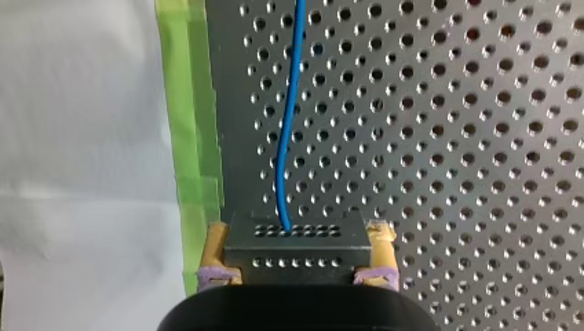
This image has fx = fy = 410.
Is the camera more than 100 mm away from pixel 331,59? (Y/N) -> Y.
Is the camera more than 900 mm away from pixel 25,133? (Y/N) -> N.
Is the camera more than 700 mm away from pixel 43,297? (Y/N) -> N.
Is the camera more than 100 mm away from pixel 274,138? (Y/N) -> Y.
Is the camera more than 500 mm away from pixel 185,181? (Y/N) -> N.
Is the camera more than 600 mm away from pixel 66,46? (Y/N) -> N.
